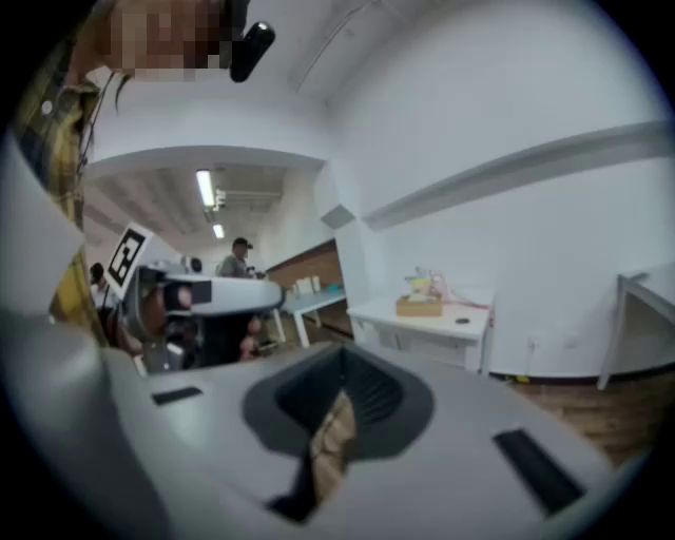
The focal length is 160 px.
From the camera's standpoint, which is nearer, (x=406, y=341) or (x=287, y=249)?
(x=406, y=341)

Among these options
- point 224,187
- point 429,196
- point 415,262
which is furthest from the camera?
point 224,187

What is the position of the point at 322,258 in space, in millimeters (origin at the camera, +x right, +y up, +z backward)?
(-289, 113, -2570)

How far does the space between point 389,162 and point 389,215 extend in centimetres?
45.0

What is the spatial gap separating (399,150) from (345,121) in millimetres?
864

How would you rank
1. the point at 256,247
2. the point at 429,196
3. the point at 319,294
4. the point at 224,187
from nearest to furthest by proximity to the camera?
the point at 429,196 < the point at 319,294 < the point at 224,187 < the point at 256,247

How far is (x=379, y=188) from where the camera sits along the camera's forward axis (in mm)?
1207

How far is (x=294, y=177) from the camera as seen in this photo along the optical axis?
2.682 meters

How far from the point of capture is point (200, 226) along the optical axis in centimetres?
425.8

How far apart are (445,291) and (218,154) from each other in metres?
1.897

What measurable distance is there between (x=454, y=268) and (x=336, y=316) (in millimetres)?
1860

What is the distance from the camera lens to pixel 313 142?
1364 mm

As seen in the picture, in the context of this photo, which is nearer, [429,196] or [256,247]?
[429,196]

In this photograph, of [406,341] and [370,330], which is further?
[406,341]

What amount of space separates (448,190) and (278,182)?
3.436 metres

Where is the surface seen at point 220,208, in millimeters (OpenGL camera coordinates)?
(-2943, 1424, -3281)

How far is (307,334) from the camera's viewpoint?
8.920 ft

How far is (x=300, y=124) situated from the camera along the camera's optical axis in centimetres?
129.7

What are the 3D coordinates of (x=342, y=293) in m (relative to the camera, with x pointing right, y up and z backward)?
(0.027, -0.335, -1.893)

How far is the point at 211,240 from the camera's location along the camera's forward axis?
197.83 inches

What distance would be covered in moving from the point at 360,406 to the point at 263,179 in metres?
3.813

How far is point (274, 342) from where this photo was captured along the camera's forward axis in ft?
8.205

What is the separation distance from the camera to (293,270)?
12.118ft
